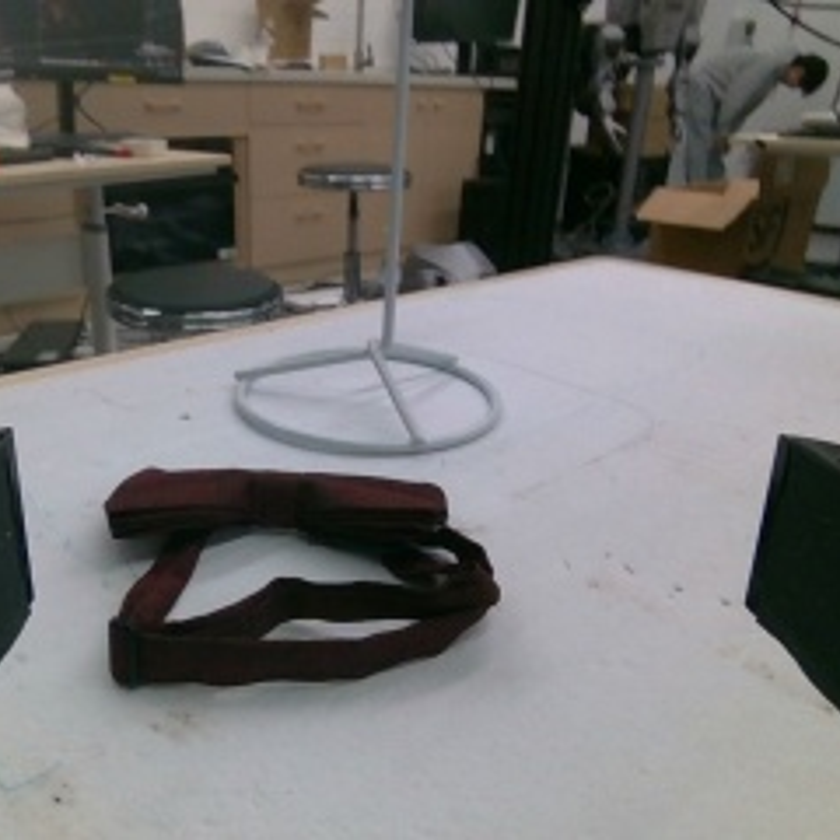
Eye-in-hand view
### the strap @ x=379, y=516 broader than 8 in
No.

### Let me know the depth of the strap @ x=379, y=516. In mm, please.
252 mm.

